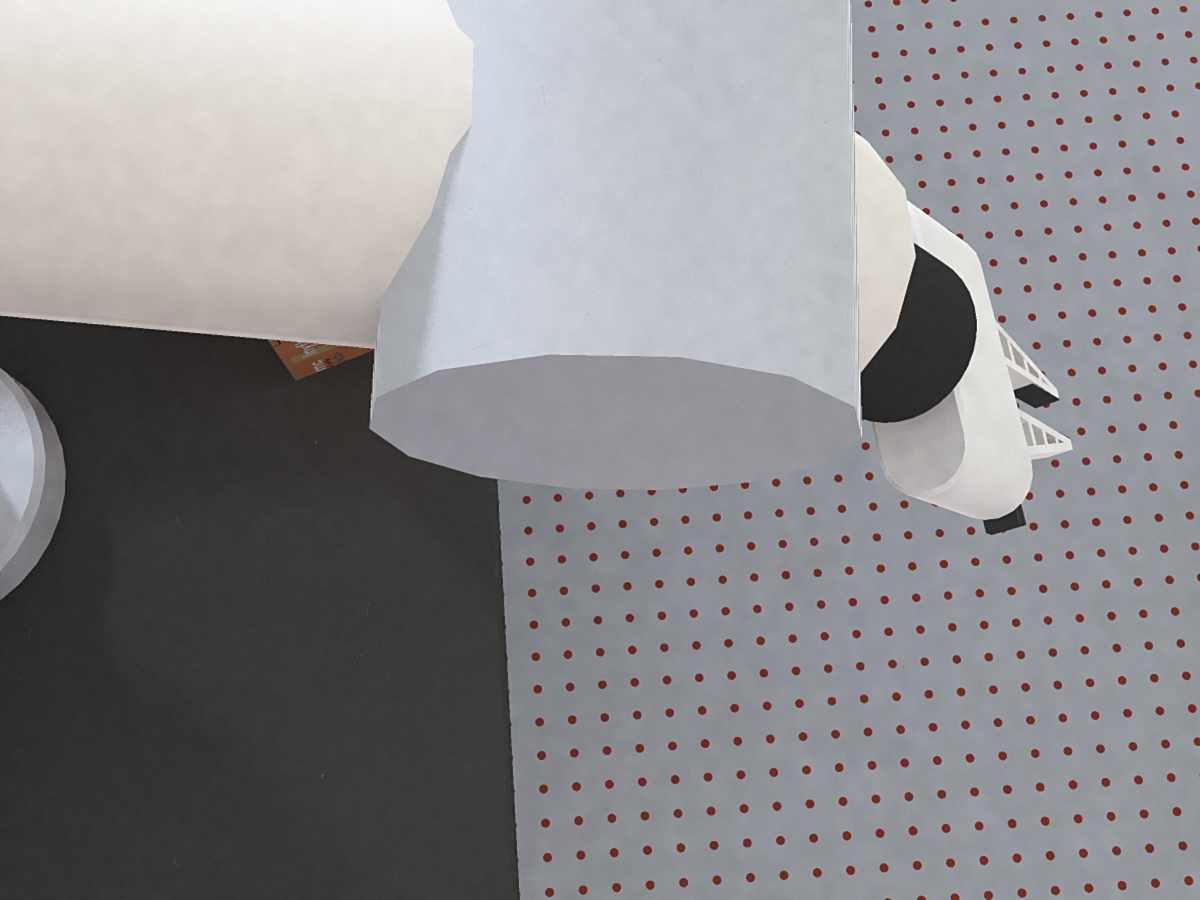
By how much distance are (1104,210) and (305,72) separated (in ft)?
5.27

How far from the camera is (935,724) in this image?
1.57 meters

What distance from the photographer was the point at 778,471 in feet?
1.14

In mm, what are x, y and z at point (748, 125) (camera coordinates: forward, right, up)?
(285, 30, 65)

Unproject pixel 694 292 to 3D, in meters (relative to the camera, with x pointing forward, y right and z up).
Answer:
(0.270, 0.018, 0.030)

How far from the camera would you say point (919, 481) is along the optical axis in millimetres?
436

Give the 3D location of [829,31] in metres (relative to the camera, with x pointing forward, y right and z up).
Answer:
(0.310, 0.050, 0.091)

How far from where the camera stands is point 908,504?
5.363 ft

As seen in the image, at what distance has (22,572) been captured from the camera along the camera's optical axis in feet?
2.31

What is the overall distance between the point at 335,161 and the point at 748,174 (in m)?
0.08

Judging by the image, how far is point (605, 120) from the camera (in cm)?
27.8

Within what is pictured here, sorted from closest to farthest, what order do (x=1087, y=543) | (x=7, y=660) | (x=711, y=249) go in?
(x=711, y=249) → (x=7, y=660) → (x=1087, y=543)

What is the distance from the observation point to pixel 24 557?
0.70 meters

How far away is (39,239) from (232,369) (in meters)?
0.46

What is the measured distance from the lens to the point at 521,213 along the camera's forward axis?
277 millimetres

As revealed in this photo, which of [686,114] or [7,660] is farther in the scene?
[7,660]

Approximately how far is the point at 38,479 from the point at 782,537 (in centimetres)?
105.2

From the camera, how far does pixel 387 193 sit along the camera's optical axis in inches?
11.38

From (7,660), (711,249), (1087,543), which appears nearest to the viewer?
(711,249)

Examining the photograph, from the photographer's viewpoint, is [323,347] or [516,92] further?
[323,347]

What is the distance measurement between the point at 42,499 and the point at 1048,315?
4.254ft

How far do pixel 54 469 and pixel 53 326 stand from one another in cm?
8.6
